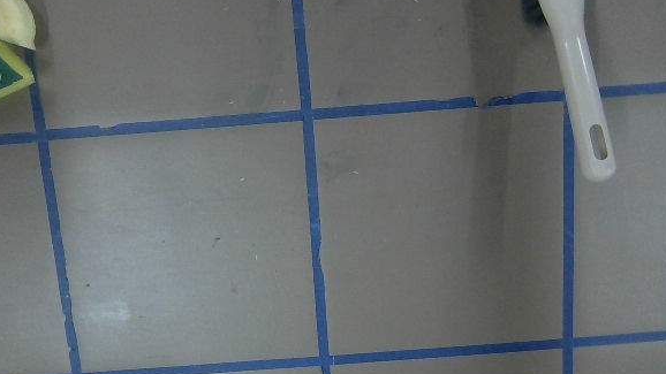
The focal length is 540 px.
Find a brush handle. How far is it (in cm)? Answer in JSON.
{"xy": [593, 147], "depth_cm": 40.9}
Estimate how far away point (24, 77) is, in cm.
46.2
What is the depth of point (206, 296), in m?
0.514
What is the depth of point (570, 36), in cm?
41.7
